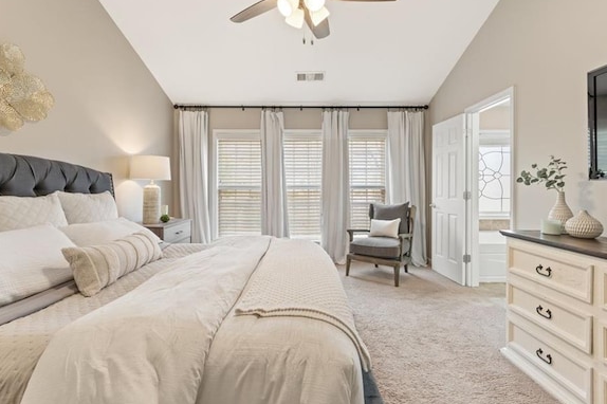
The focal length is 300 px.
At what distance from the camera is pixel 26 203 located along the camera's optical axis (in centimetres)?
181

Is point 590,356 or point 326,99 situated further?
point 326,99

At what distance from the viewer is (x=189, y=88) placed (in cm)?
429

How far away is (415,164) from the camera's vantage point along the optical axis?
4.62m

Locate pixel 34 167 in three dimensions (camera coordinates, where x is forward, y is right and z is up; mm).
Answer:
(2128, -1889, 243)

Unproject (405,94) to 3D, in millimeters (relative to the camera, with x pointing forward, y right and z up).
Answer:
(4426, 1495, 1576)

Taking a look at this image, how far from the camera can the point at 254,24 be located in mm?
3284

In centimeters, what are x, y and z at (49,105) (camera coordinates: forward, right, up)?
(231, -194, 74)

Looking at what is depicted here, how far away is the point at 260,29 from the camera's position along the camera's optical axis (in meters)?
3.33

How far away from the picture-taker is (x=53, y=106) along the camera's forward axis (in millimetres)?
2391

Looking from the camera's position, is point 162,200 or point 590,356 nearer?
point 590,356

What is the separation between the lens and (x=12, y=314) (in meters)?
1.17

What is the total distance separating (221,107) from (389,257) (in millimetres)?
3283

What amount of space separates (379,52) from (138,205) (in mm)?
3467

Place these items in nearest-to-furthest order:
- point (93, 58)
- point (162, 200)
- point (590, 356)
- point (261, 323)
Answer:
1. point (261, 323)
2. point (590, 356)
3. point (93, 58)
4. point (162, 200)

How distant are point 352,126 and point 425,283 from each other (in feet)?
8.11

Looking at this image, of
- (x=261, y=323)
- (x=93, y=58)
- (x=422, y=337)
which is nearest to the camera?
(x=261, y=323)

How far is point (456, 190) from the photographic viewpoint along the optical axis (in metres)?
3.79

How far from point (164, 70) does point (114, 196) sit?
6.01ft

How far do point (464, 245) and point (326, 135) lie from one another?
2.38m

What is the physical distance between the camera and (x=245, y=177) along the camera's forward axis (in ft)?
15.7

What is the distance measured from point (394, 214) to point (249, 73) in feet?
8.91

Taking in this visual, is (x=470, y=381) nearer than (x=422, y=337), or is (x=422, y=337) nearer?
(x=470, y=381)
